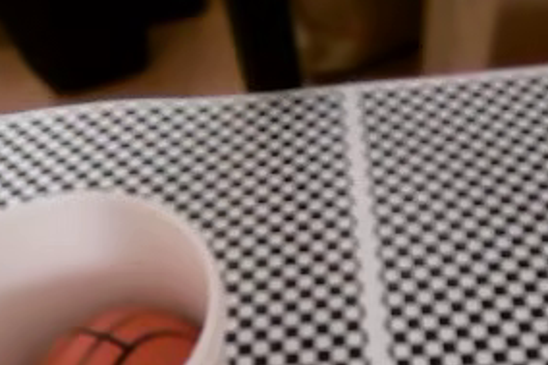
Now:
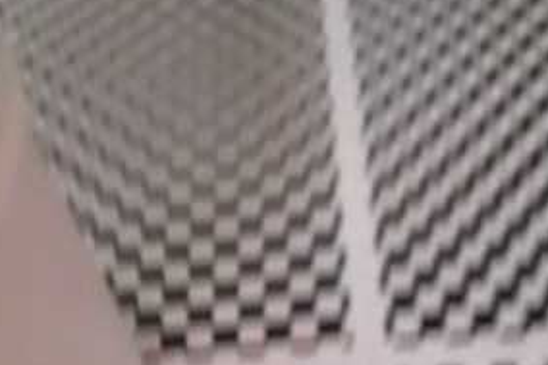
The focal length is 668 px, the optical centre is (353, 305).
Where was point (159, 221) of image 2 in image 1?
[247, 340]
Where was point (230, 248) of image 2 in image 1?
[293, 358]
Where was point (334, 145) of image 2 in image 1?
[361, 288]
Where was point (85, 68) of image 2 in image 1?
hidden
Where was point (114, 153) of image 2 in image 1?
hidden
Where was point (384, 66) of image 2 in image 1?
[399, 228]
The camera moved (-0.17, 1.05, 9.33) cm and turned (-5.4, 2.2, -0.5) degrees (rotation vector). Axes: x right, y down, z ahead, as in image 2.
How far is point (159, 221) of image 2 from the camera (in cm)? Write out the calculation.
Match in image 1: (247, 340)
Lens distortion: small
Corrected for the turn = (247, 340) rotated by (5.4, -2.2, 0.5) degrees = (221, 276)
Parallax in x = 221 - 159 = 62 px
Pixels from centre = 221 - 353 = -132 px
Depth = (focal length · move right - pixels from centre · move ahead) / parallax = (668 · (-0.17) - (-132) · 9.33) / 62 = (-113.56 - (-1231.56)) / 62 = 1118 / 62 = 18.0 cm
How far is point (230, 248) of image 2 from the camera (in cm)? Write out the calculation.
Match in image 1: (293, 358)
Lens distortion: small
Corrected for the turn = (293, 358) rotated by (5.4, -2.2, 0.5) degrees = (267, 294)
Parallax in y = 294 - 248 = 46 px
Pixels from centre = 294 - 305 = -11 px
Depth = (focal length · move down - pixels from centre · move ahead) / parallax = (668 · 1.05 - (-11) · 9.33) / 46 = (701.4 - (-102.63)) / 46 = 804.03 / 46 = 17.5 cm
